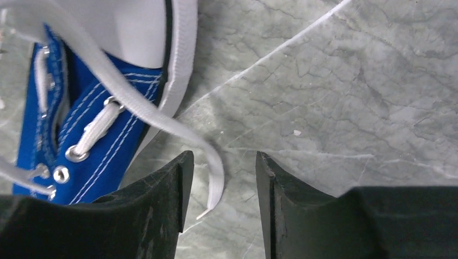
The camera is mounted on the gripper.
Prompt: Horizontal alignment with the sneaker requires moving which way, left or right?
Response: Left, judging by the image.

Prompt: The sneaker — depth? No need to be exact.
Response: Estimated at 11 centimetres.

